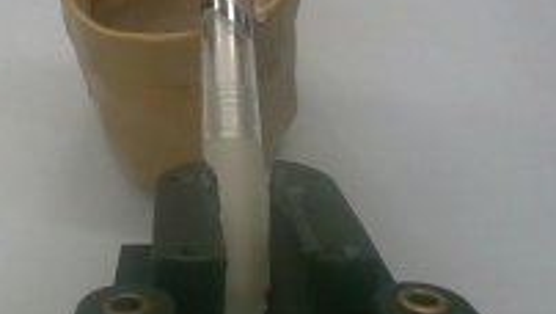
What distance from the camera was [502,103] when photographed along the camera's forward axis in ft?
0.801

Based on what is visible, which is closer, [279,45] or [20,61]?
[279,45]

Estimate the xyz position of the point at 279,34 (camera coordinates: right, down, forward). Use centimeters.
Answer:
(0.0, -3.2, 16.5)

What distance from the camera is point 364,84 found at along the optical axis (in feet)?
0.805

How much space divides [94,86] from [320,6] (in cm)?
12.9

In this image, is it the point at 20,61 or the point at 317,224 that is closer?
the point at 317,224

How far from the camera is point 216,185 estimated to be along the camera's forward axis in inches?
3.91

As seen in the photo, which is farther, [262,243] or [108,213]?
[108,213]

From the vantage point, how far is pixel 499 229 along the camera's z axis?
212mm

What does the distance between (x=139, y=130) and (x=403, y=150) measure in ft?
0.331

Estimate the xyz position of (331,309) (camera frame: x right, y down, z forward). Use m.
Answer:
(0.007, 0.021, 0.081)

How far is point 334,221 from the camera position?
0.091 m

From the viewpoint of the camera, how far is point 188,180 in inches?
3.99

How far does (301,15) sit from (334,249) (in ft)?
0.641

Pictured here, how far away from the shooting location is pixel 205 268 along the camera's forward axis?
8.0 cm

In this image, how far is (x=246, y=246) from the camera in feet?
0.324

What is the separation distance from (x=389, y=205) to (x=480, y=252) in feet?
0.108

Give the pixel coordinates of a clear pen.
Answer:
[229, 136]
